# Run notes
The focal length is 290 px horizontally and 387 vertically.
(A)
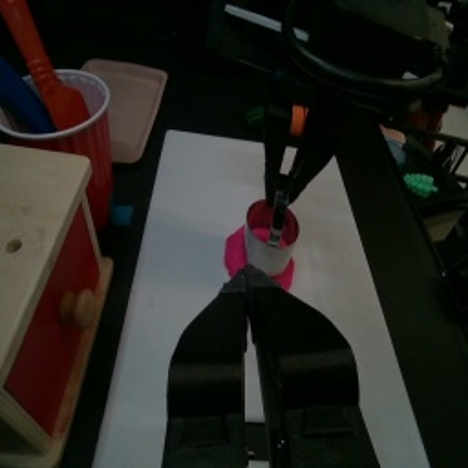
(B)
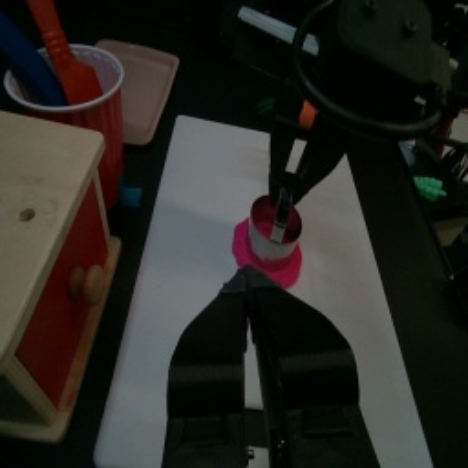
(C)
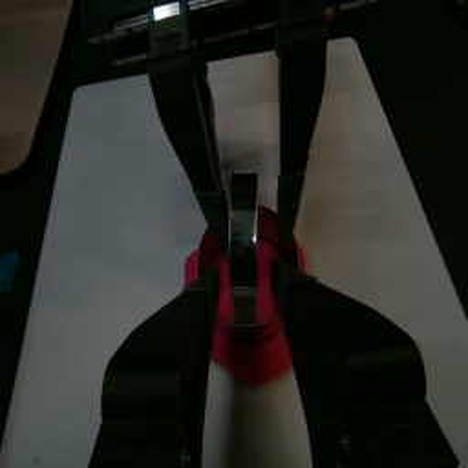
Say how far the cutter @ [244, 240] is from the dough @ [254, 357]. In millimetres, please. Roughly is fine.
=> around 52mm
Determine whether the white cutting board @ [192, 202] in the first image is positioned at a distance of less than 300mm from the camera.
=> no
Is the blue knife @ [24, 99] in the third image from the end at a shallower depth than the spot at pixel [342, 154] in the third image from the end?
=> yes
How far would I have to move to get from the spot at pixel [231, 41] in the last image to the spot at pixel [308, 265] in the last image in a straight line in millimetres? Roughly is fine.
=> around 180mm
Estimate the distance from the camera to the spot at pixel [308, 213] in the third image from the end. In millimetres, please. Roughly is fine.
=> around 373mm
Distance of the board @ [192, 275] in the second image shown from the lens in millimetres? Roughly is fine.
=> around 292mm
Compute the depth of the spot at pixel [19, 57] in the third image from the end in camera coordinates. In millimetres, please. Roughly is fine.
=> around 494mm
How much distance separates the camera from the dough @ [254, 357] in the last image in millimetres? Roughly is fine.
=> around 151mm
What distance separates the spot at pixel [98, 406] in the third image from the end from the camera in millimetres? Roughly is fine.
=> around 228mm
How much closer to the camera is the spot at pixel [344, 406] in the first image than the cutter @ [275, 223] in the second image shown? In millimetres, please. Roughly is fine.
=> 199mm
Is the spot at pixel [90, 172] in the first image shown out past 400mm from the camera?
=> no
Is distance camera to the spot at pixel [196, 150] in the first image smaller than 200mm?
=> no
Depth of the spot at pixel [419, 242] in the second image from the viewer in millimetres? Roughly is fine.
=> around 367mm
